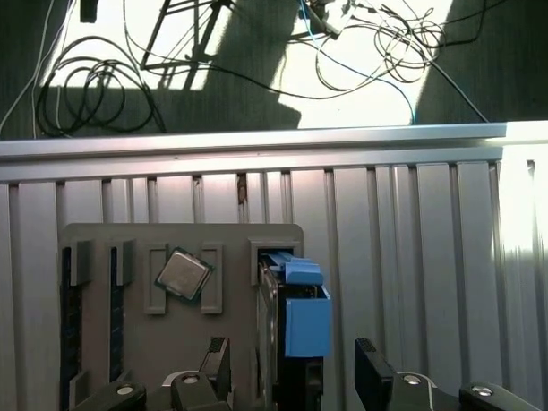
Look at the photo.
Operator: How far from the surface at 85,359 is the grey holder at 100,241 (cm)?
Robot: Approximately 10.1 cm.
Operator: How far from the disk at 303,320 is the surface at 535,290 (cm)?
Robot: Approximately 29.9 cm.
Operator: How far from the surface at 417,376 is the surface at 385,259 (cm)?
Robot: Approximately 22.6 cm.
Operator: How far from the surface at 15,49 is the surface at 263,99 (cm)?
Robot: Approximately 82.5 cm.
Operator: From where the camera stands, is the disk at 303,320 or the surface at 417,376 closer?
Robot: I'd say the surface at 417,376.
